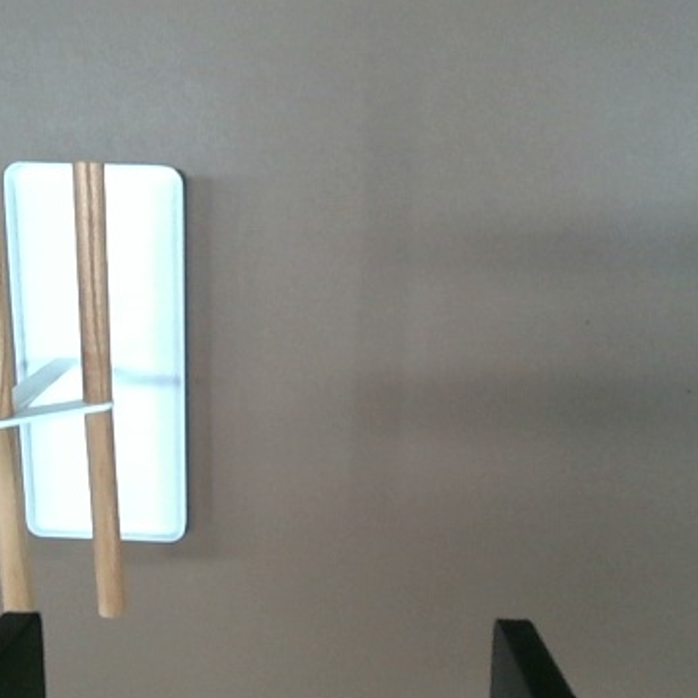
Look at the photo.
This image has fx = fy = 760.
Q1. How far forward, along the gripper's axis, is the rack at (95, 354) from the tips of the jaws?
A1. approximately 21.9 centimeters

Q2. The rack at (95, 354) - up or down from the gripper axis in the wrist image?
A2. up

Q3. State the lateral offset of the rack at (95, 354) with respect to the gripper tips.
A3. 10.0 centimeters left

